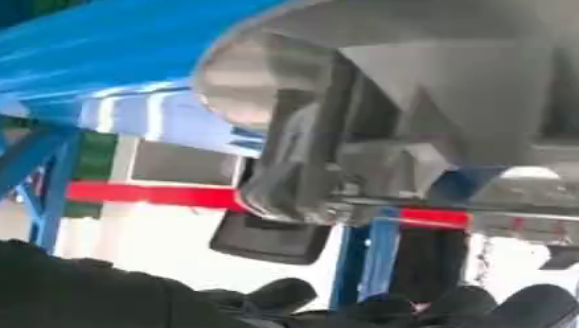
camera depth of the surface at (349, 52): 0.128 meters
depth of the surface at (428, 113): 0.116 meters
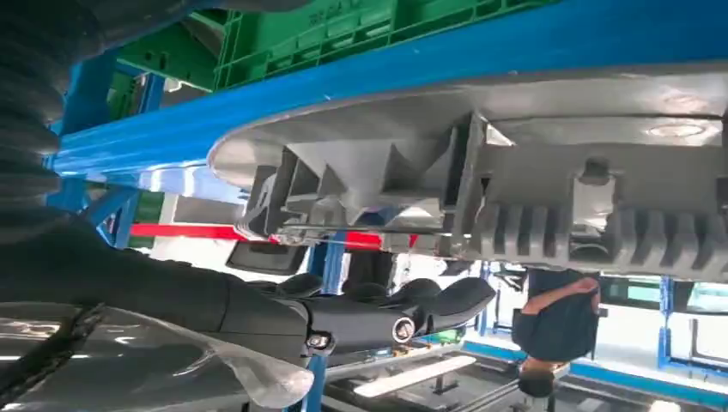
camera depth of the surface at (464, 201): 0.110 meters
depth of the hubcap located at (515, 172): 0.111 meters
